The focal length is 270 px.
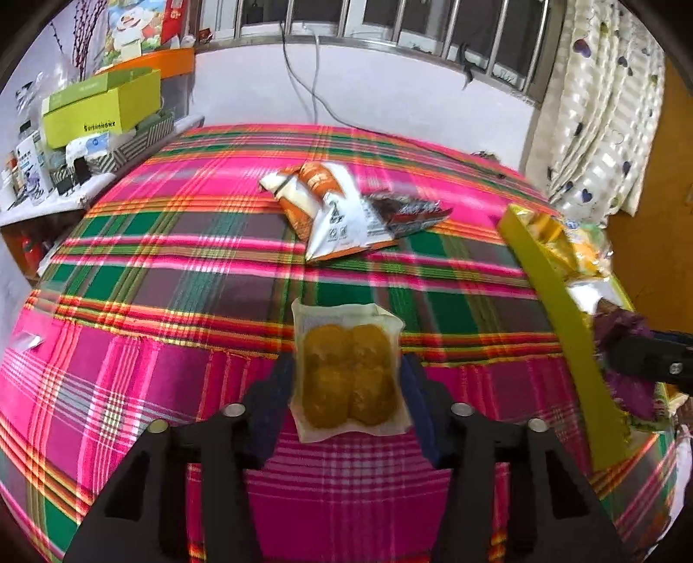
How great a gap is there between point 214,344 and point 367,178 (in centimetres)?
25.1

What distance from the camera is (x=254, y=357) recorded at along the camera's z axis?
0.14 meters

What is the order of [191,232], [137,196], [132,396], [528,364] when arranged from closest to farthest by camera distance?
1. [132,396]
2. [528,364]
3. [191,232]
4. [137,196]

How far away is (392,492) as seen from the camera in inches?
3.83

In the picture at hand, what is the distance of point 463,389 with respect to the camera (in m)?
0.14

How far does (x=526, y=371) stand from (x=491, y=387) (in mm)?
37

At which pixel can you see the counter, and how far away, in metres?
(173, 269), 0.166 metres

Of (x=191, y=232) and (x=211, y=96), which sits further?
(x=211, y=96)

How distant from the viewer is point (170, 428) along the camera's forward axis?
63 millimetres

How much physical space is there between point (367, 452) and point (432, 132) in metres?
0.78

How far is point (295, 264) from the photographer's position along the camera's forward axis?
18.5 cm

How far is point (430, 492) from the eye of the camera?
9.7 centimetres

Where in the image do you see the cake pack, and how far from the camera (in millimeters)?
[349, 373], 118 millimeters

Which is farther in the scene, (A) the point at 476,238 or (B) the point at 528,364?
(A) the point at 476,238

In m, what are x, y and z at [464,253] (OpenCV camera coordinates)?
(0.110, -0.035, 0.225)

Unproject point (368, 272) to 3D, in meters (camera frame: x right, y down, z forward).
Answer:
(0.017, -0.014, 0.190)

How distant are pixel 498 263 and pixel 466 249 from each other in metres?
0.04

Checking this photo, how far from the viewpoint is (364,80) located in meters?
0.54

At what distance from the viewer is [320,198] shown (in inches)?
6.58
